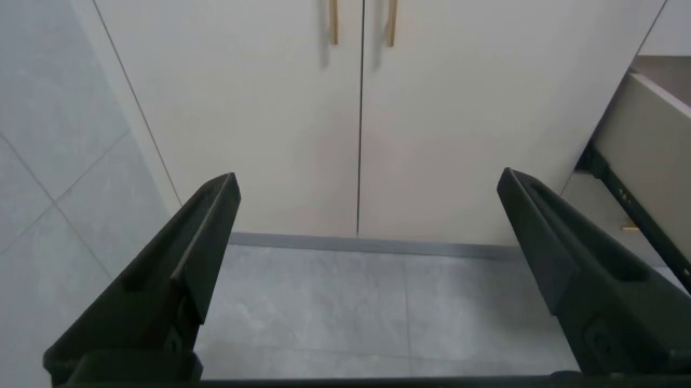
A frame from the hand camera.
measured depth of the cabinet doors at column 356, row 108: 60.6 cm.
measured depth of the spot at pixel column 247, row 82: 58.3 cm.
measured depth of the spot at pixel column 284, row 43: 53.4 cm.
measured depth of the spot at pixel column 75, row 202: 53.7 cm.
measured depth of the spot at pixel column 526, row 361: 75.1 cm.
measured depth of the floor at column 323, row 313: 84.6 cm.
